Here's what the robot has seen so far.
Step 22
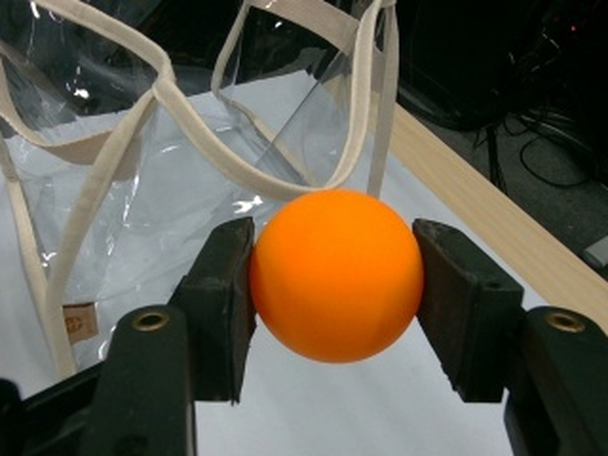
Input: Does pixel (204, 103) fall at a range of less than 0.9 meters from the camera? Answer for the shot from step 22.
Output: Yes.
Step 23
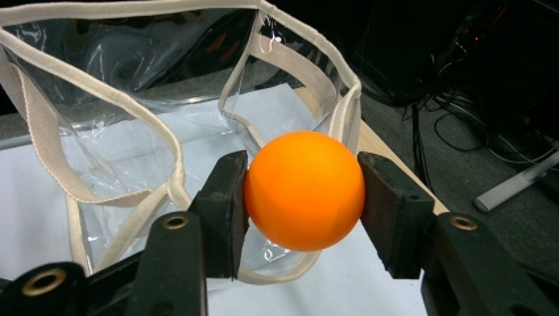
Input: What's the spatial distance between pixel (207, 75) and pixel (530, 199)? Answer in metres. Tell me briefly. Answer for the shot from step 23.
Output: Best guess: 1.567 meters.
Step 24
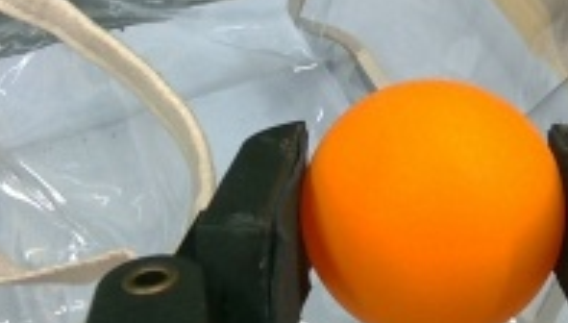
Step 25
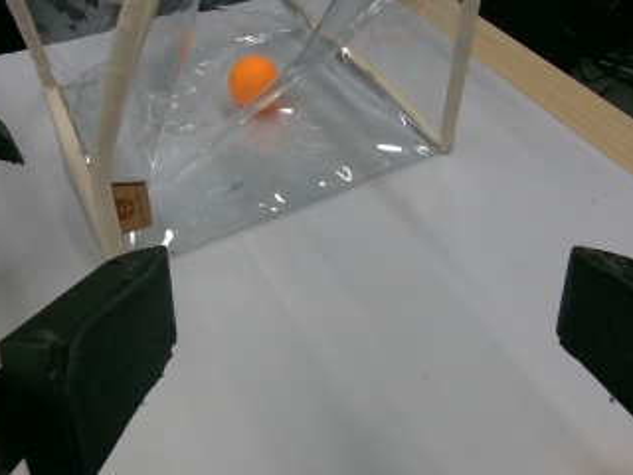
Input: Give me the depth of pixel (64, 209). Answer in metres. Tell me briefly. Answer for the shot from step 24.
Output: Estimated at 0.343 meters.
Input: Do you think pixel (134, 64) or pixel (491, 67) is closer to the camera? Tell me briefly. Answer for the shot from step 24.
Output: Should be pixel (134, 64).
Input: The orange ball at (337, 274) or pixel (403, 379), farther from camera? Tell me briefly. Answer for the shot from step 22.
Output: Probably pixel (403, 379).
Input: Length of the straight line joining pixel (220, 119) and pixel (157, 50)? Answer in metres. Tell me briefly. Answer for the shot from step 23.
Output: About 0.158 meters.
